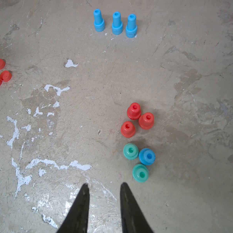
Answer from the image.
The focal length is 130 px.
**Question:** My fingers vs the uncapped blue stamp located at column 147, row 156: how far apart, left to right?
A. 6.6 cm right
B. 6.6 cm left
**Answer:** A.

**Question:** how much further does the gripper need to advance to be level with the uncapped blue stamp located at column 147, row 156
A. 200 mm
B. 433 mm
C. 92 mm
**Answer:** C.

